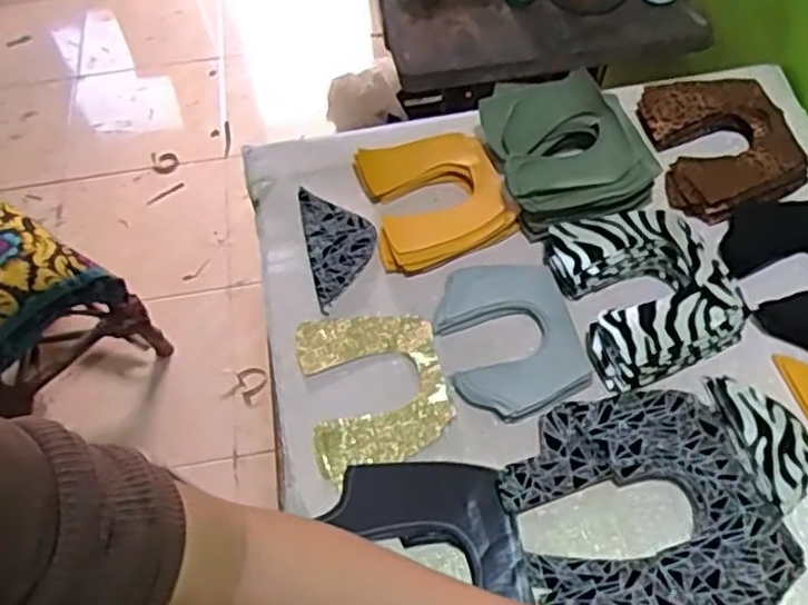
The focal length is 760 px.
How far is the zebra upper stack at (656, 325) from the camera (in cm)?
69.3
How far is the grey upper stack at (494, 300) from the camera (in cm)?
68.5
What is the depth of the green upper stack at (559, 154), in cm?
77.3
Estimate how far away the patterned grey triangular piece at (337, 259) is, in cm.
76.8
